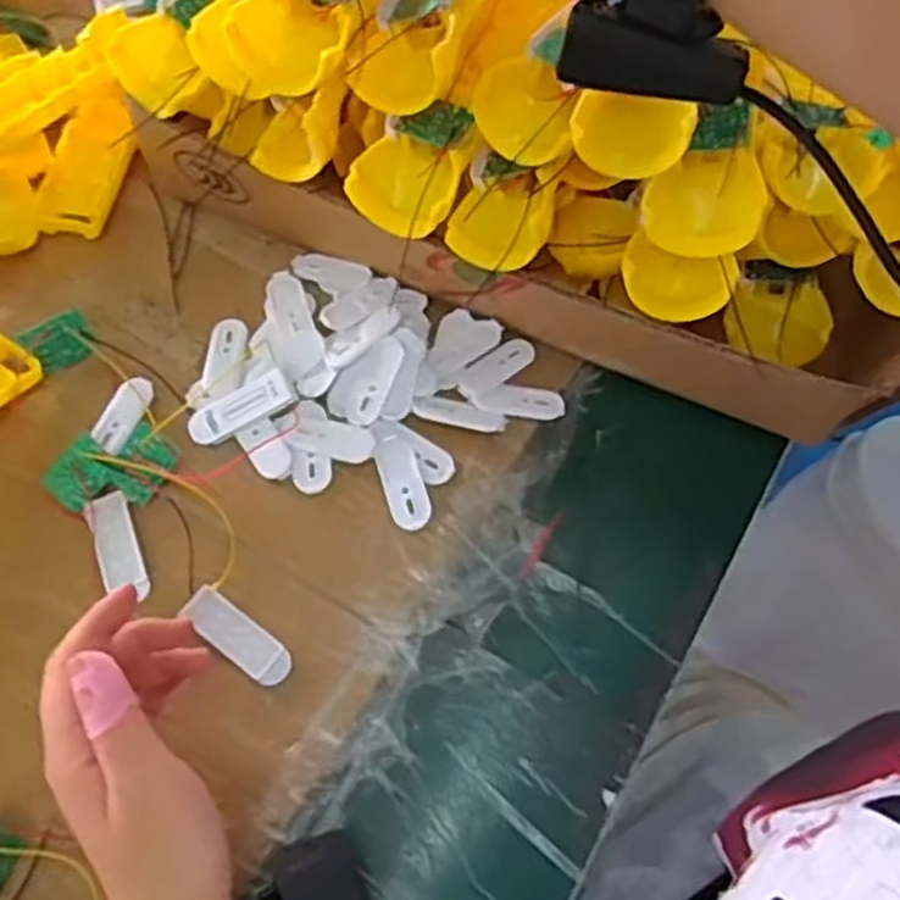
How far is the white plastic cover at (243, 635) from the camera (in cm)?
42.2
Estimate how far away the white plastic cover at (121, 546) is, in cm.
44.1
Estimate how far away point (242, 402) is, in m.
0.459
